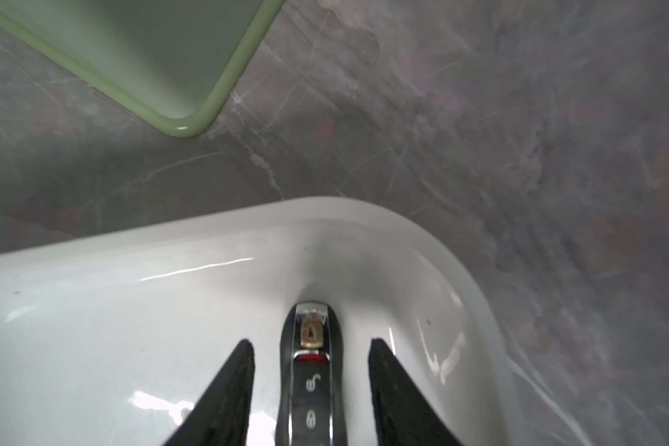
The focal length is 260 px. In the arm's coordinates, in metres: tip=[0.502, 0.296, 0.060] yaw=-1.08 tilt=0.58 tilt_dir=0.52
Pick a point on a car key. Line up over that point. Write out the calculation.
Car key: pixel (312, 387)
Going straight down, the gripper lands at: (304, 332)
Gap right in the picture ≈ 0.003 m
Gap up in the picture ≈ -0.020 m
Picture right, in the arm's axes = (cos(yaw), sin(yaw)) = (cos(-1.08), sin(-1.08)) = (0.471, -0.882)
Picture up, in the arm's axes = (-sin(yaw), cos(yaw)) = (0.882, 0.471)
Move = gap right · picture right + gap up · picture up = 0.003 · (0.471, -0.882) + (-0.020) · (0.882, 0.471) = (-0.016, -0.012) m
Target = tip + move = (0.502, 0.296) + (-0.016, -0.012) = (0.486, 0.284) m
Distance to move = √((-0.016)² + (-0.012)²) = 0.02000 m
Lined up before the move (within 0.02 m)? 0.02000 ≥ 0.02, so no
